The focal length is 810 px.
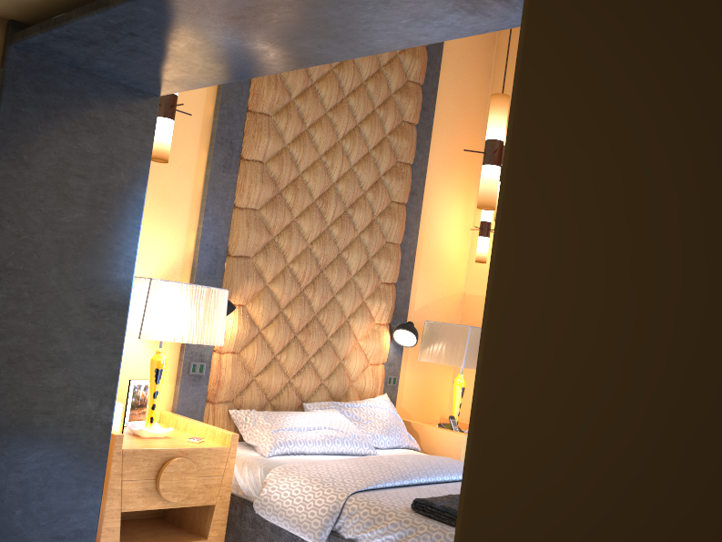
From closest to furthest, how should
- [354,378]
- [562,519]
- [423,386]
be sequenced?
[562,519] → [354,378] → [423,386]

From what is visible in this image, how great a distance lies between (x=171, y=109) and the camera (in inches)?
148

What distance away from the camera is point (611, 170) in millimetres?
484

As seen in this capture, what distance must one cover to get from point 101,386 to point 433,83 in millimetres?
3892

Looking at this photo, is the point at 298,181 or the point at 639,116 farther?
the point at 298,181

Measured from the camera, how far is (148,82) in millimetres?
2920

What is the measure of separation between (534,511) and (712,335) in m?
0.15

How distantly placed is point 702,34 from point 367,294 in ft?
17.0

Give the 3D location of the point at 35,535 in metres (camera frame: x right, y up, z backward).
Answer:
(-1.16, -0.94, -2.83)

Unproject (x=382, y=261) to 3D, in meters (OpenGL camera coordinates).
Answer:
(0.15, 0.06, -5.72)

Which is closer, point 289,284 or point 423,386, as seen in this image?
point 289,284

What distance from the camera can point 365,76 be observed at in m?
5.52

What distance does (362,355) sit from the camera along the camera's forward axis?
562 centimetres

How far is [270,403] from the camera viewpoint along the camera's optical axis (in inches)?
200

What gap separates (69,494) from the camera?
2915 millimetres

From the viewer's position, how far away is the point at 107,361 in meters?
3.00

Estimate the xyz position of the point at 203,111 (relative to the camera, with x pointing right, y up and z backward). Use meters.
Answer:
(-0.92, 0.93, -4.71)

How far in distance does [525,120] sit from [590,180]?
0.22ft

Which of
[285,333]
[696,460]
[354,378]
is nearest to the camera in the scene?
[696,460]

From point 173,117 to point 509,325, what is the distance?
3.48 meters

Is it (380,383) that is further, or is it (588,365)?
(380,383)

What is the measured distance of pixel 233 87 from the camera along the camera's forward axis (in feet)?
15.7

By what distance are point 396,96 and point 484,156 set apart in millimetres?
2159
